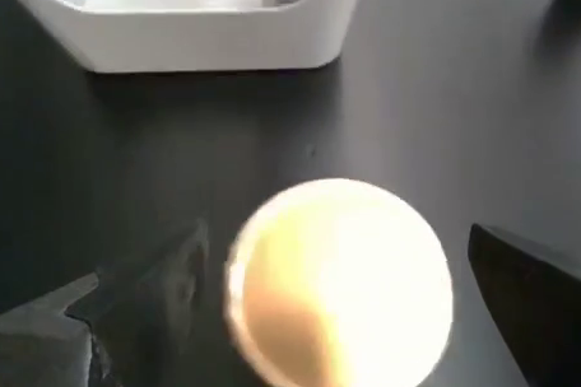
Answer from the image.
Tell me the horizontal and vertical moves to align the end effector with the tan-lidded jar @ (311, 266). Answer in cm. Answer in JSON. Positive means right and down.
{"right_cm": -0.8, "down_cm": 0.4}

